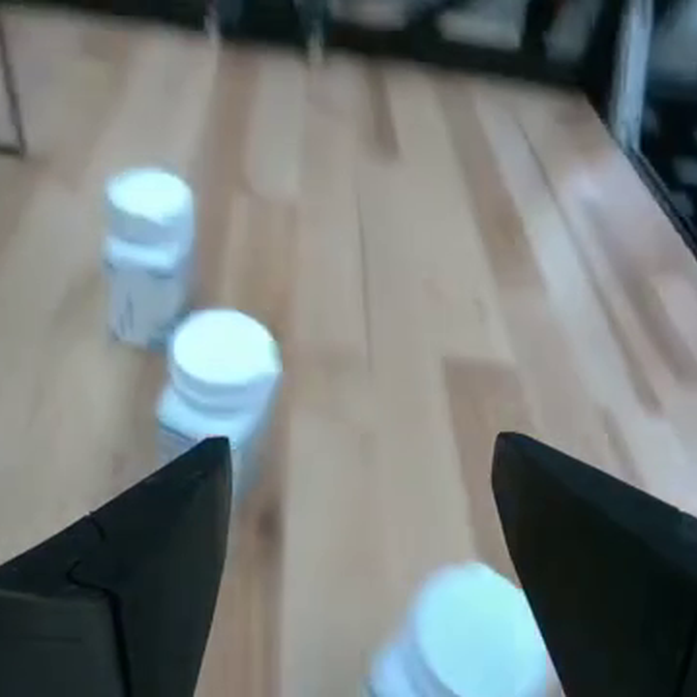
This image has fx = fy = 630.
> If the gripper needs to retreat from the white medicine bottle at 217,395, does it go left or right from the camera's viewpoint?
right
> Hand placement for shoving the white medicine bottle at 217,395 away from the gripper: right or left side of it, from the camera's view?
right
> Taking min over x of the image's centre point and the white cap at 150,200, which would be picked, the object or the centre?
the object
